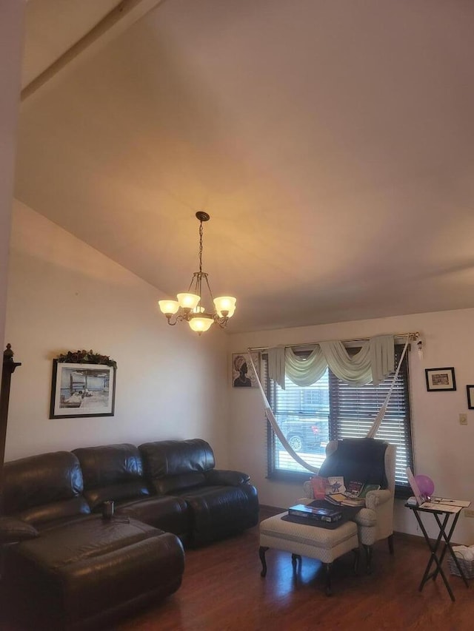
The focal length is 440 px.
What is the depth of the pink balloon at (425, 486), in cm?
365.4
